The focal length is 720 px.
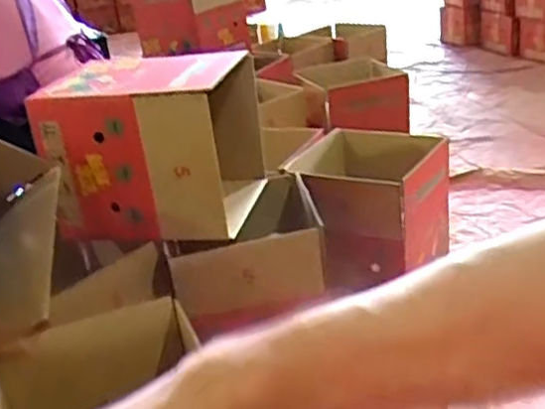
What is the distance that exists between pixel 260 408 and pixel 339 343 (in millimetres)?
43

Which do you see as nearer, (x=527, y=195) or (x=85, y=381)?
(x=85, y=381)

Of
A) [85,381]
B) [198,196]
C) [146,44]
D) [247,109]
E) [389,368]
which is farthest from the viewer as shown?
[146,44]

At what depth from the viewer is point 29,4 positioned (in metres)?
1.62

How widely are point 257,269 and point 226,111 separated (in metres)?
0.30

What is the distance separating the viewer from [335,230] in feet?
4.79

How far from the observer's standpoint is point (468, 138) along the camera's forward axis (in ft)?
9.01

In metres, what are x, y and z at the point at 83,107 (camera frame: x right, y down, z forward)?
(-0.289, -0.148, 1.118)

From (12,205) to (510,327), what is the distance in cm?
90.8

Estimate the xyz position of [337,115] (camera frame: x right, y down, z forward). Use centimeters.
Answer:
(20.3, -27.9, 225.9)

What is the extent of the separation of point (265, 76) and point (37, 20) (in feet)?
2.43

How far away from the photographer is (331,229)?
1462mm

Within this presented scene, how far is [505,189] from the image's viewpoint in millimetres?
2231

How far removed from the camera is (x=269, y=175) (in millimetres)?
1455

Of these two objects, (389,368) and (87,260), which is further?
(87,260)

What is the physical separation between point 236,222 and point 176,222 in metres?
0.24

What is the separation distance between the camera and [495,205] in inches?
83.78

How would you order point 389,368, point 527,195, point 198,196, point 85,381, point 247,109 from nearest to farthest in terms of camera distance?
point 389,368 → point 85,381 → point 198,196 → point 247,109 → point 527,195

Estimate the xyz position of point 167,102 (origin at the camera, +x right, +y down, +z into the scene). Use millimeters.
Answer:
(-159, -154, 1097)

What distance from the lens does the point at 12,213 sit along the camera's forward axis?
1.09 metres

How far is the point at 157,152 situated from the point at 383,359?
0.88m

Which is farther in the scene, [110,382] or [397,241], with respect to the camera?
[397,241]

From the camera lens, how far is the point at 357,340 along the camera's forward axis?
1.026 feet
